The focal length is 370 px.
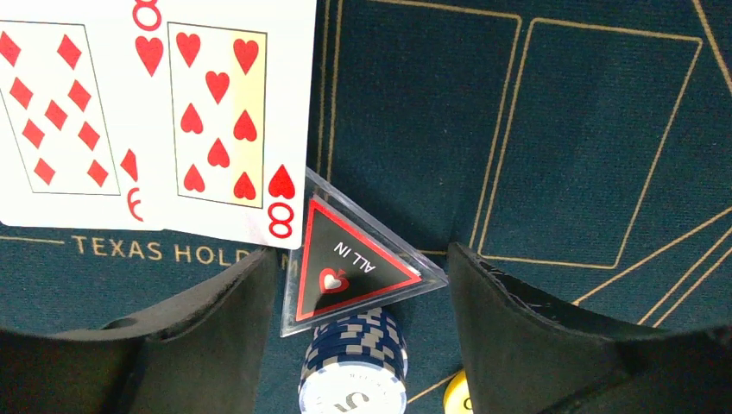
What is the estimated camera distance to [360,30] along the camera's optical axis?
0.121m

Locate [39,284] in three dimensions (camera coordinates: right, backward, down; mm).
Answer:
(-137, -153, 32)

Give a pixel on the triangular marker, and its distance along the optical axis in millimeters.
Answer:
(350, 275), 143 millimeters

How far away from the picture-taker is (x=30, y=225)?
0.143 meters

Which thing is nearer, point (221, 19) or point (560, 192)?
point (221, 19)

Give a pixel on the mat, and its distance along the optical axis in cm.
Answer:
(561, 129), 13.4 cm

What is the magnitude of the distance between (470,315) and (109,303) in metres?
0.149

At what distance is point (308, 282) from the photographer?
0.145 m

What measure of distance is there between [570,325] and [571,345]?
16mm

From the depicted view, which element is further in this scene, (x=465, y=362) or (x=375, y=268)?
(x=375, y=268)

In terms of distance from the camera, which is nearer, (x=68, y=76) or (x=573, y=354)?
(x=573, y=354)

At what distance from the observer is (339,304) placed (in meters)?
0.148

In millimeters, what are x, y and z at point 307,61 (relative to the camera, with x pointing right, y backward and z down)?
(-20, -120, -47)

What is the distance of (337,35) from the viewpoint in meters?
0.122

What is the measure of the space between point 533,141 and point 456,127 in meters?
0.029

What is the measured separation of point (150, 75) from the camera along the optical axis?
0.406ft

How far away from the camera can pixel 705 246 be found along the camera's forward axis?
0.499ft

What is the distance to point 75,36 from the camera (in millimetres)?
119

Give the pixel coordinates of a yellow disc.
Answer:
[459, 398]

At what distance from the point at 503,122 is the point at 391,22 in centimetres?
5.2
